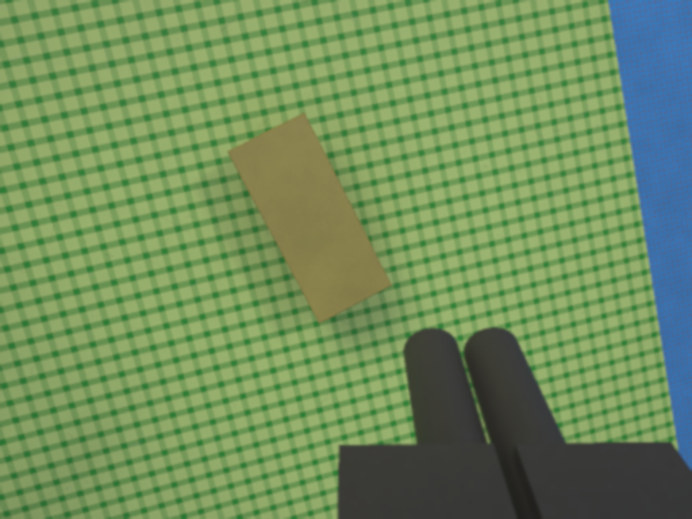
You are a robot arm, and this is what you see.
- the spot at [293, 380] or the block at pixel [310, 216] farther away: spot at [293, 380]
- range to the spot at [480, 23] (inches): 12.2
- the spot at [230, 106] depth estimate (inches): 11.8
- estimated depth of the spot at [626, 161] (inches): 13.0
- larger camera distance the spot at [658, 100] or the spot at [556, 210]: spot at [658, 100]
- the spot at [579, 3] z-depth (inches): 12.5
